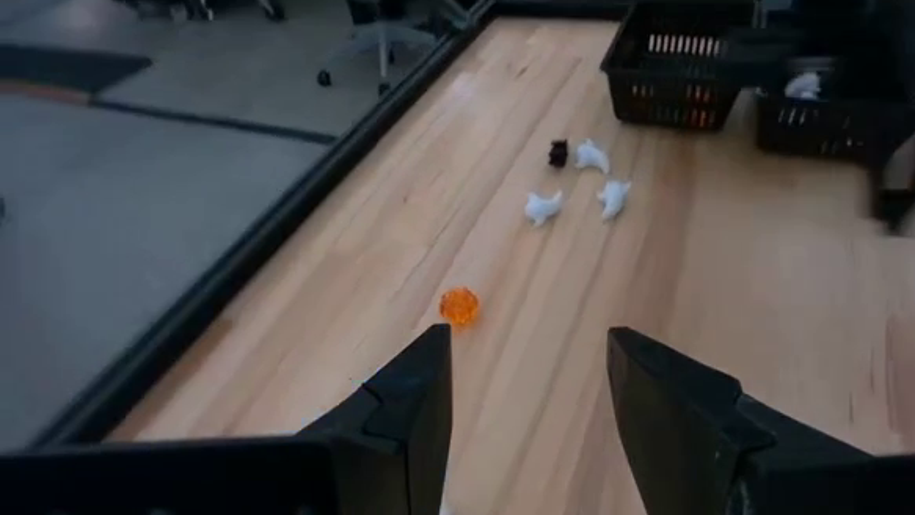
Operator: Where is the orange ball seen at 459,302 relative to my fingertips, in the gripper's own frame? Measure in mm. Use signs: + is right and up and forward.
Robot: -39, -70, 184
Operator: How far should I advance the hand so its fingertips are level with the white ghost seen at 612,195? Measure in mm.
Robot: 261
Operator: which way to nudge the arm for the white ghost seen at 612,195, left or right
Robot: right
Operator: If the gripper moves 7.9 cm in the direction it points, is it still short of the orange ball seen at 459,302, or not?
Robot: Yes
